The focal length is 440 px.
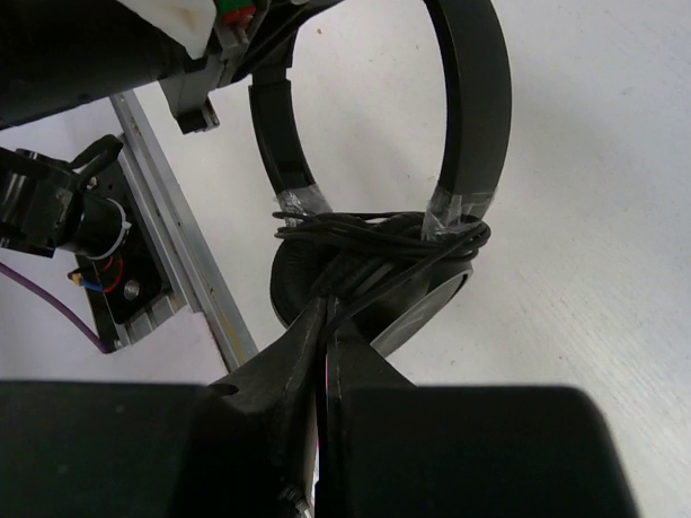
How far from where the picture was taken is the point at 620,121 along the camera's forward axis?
0.314m

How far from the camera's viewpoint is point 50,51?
0.111 metres

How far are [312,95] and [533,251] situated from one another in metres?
0.247

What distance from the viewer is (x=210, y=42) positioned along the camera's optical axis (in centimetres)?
10.7

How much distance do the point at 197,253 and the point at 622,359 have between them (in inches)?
14.57

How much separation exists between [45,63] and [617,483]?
14.2 cm

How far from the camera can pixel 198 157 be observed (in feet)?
1.502

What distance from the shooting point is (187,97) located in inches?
5.85

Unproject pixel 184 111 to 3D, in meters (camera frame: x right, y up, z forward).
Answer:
(-0.060, 0.054, 0.162)

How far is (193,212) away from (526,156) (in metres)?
0.313

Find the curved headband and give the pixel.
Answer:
[474, 97]

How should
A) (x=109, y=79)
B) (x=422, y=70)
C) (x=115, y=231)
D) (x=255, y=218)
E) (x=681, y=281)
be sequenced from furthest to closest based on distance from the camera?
(x=115, y=231)
(x=255, y=218)
(x=422, y=70)
(x=681, y=281)
(x=109, y=79)

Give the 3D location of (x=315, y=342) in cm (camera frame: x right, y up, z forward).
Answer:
(-0.7, -2.0, 10.3)

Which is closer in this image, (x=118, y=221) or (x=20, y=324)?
(x=118, y=221)

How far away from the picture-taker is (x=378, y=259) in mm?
166

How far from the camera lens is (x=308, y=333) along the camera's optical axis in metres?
0.109

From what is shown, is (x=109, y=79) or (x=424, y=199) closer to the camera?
(x=109, y=79)

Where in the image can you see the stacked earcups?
(324,279)

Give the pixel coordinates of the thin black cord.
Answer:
(378, 237)

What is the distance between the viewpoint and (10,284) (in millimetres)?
529
